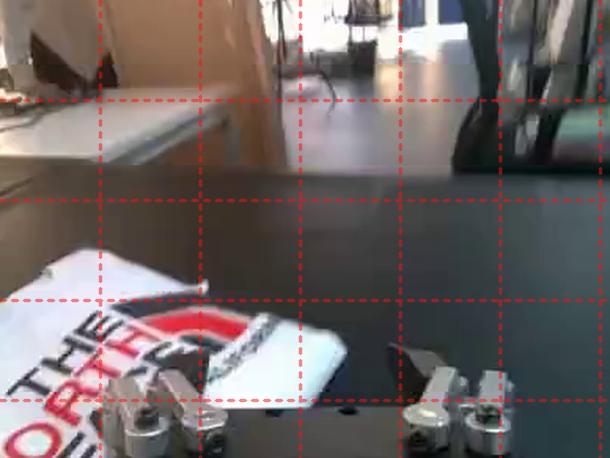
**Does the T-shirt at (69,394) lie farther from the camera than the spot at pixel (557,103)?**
no

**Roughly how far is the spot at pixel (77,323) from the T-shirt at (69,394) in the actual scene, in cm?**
7.4

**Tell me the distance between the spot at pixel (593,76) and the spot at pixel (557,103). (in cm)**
11.5

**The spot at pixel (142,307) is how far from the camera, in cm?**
37.5

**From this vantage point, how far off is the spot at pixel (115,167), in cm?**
70.3

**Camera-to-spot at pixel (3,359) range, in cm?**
34.0

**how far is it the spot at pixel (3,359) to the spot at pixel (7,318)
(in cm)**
5.3

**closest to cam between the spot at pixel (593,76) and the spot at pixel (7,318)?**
spot at pixel (7,318)

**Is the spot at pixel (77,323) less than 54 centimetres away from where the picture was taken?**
yes

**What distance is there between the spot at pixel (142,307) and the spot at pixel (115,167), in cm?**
38.6

